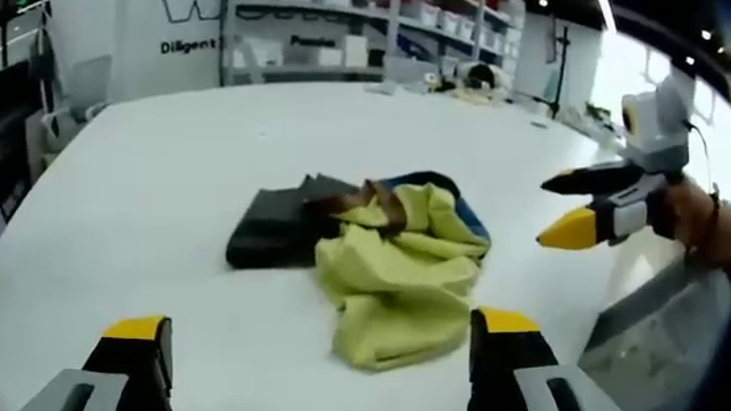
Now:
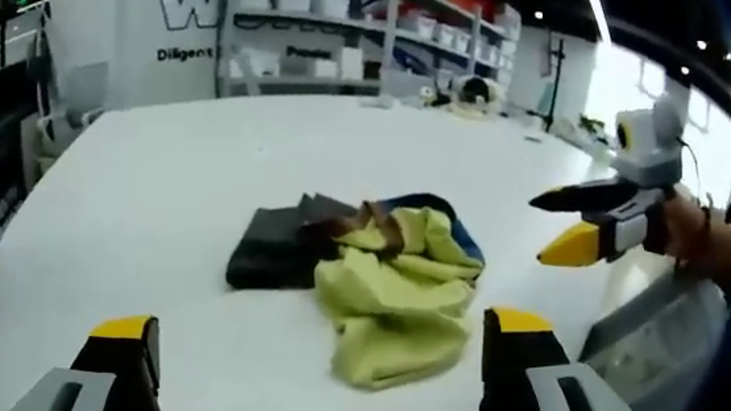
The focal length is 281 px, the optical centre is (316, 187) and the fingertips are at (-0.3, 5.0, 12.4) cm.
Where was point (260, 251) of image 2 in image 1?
[260, 230]
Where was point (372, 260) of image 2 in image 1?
[374, 237]
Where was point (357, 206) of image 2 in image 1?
[359, 184]
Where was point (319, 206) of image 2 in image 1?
[321, 185]
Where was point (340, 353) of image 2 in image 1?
[341, 333]
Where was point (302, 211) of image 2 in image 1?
[304, 191]
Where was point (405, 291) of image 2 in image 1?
[407, 269]
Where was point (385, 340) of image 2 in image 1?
[387, 319]
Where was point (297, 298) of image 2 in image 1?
[297, 277]
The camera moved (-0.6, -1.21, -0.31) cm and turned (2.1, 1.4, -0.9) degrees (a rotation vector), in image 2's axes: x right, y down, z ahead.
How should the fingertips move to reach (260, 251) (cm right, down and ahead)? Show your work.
Match in image 1: (260, 230)
Lens distortion: too large to triangulate
Depth ≈ 25.9 cm
Right of the camera ≈ -5.4 cm
Down from the camera ≈ 6.1 cm
Offset = (right, down, depth) − fingertips = (-5.4, 6.1, 25.9) − (-0.3, 5.0, 12.4) = (-5.1, 1.1, 13.5) cm
Would closing now pinch that exact spot? no
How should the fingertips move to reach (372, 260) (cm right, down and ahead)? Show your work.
Match in image 1: (374, 237)
Lens distortion: too large to triangulate
Depth ≈ 24.0 cm
Right of the camera ≈ 4.9 cm
Down from the camera ≈ 6.4 cm
Offset = (right, down, depth) − fingertips = (4.9, 6.4, 24.0) − (-0.3, 5.0, 12.4) = (5.2, 1.4, 11.6) cm
Would closing now pinch that exact spot? no
